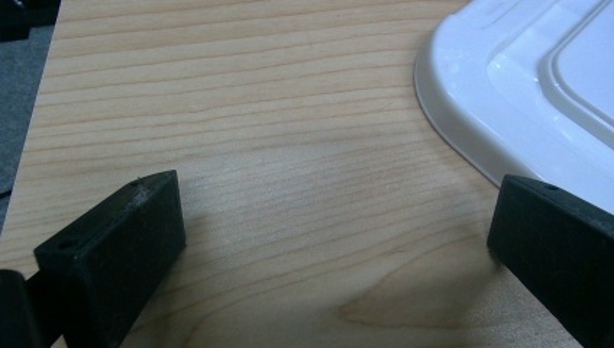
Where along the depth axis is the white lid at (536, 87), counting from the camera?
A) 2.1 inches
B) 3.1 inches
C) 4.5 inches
C
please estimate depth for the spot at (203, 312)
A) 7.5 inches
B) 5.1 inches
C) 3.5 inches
C
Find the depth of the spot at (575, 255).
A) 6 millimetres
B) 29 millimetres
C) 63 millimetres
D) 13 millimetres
C
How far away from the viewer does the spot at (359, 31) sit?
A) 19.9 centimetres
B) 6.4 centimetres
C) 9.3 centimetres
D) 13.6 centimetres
D
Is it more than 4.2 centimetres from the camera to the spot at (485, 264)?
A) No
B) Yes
B
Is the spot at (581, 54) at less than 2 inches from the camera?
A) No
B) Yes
A
